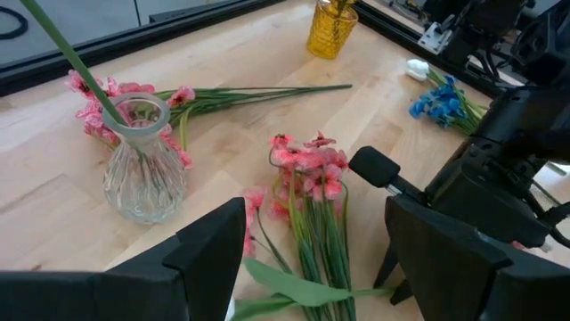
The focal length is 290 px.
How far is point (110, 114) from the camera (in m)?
0.163
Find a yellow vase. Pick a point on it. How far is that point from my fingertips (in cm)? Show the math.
Where the fingertips would meet: at (314, 213), depth ≈ 11.0 cm
Yellow vase: at (333, 25), depth ≈ 46.7 cm
Forward = object depth - fingertip depth = 46.7 - 11.0 = 35.7 cm
Right of the fingertips ≈ 6.5 cm
Down from the fingertips ≈ -24.3 cm
Total distance = √(forward² + right² + down²) = √(35.7² + 6.5² + (-24.3)²) = 43.7 cm
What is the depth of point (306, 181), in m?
0.276
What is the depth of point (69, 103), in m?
0.299
